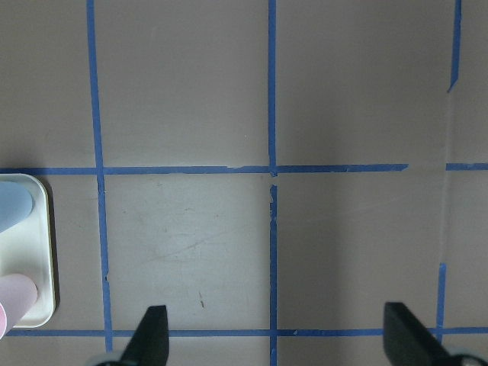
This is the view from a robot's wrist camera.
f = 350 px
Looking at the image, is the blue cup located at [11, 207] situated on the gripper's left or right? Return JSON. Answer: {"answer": "left"}
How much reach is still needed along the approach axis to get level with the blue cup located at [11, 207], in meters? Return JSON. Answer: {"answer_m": 0.282}
